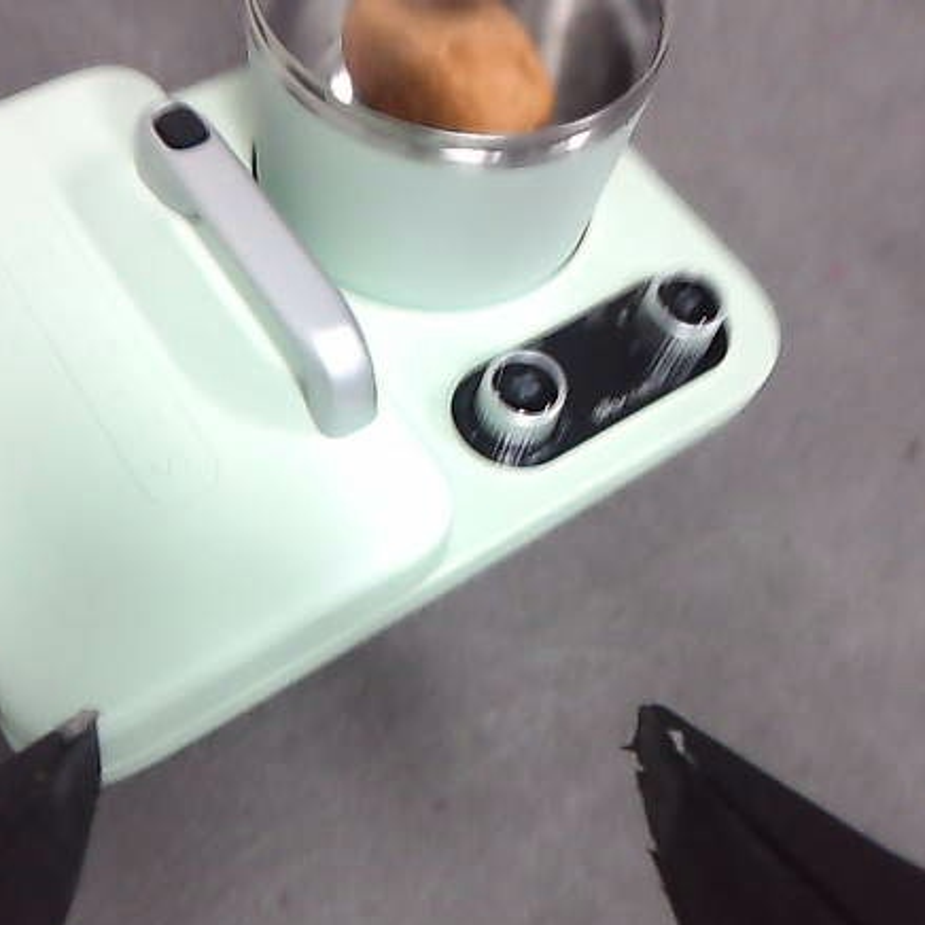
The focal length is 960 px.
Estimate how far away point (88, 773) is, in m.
0.12
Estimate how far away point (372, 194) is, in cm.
35.0
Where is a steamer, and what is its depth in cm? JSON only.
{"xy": [416, 211], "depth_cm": 35.1}
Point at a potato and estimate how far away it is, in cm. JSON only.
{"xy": [444, 66], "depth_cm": 35.6}
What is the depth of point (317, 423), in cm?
33.3
